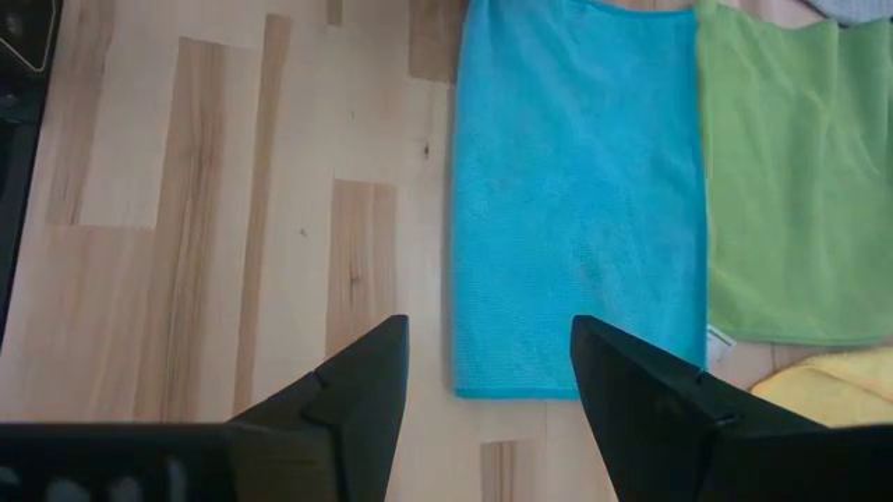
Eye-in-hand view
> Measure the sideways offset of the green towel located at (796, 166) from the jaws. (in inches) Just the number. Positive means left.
-11.4
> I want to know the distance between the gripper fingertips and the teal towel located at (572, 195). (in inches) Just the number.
8.7
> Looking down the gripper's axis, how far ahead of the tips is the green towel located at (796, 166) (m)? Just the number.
0.295
